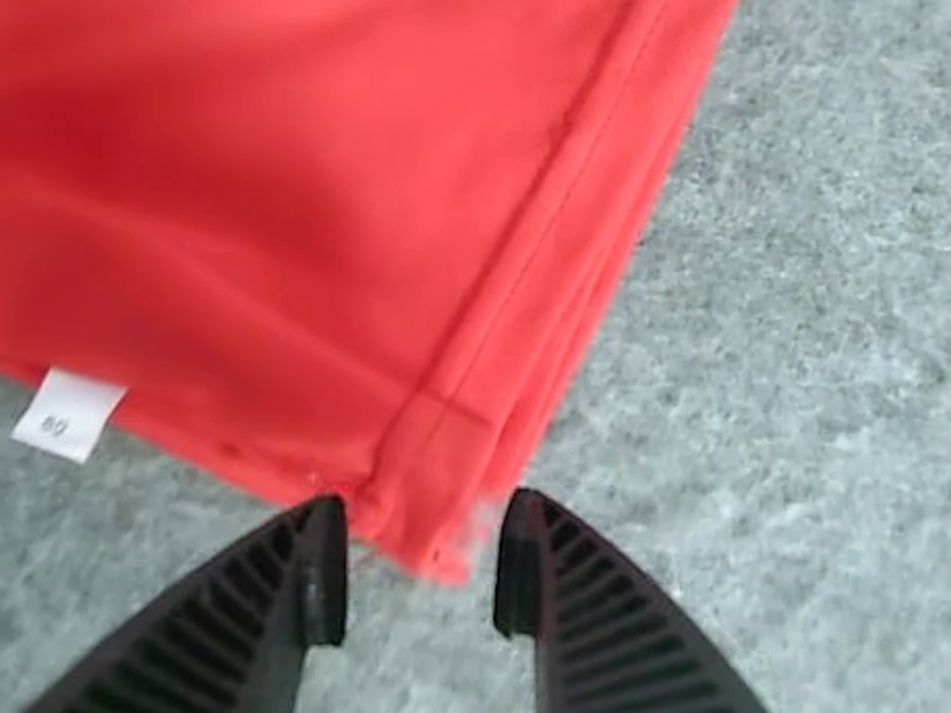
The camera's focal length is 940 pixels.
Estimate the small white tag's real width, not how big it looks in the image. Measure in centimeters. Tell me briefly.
The real width of the small white tag is roughly 1.5 centimeters.
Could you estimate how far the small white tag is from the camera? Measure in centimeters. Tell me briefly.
The z-distance from the camera to the small white tag is 18.8 centimeters.
